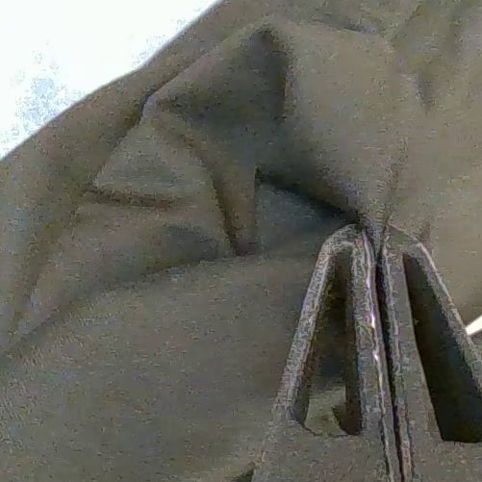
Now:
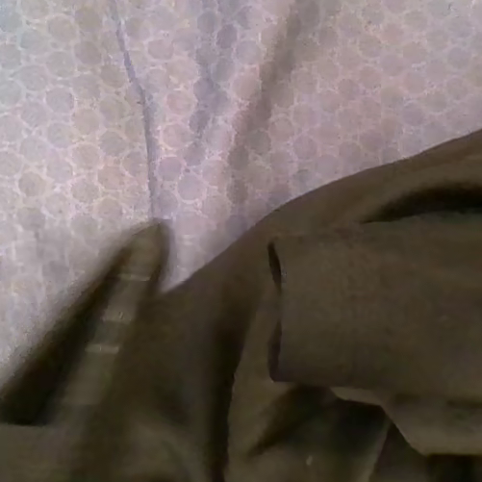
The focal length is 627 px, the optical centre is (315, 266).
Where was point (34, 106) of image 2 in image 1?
out of view
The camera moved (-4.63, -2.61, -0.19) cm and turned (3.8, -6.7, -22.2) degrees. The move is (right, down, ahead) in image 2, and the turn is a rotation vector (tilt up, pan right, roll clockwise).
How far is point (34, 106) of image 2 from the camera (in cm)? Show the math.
Same point in image 1: out of view, so can't triangulate
Depth by eye ≈ 17.2 cm
